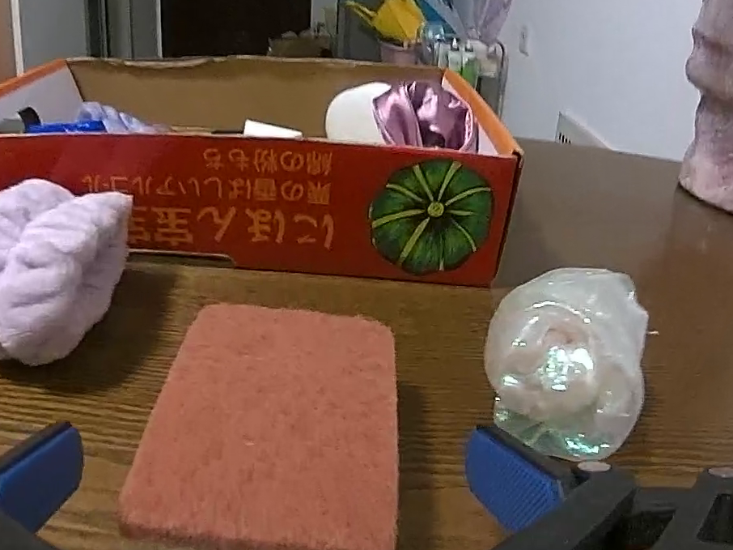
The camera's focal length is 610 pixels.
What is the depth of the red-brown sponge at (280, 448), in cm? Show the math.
Real size ~ 7.2 cm
Opposite edges: (140, 440), (398, 455)
Size in the image = sqrt((398 - 140)**2 + (455 - 440)**2) = 258 px
Depth = focal length * real size / size in the image = 610 * 7.2 / 258 = 17.0 cm
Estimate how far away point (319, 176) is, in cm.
27.6
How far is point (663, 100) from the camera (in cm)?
88.2
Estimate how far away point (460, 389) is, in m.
0.23
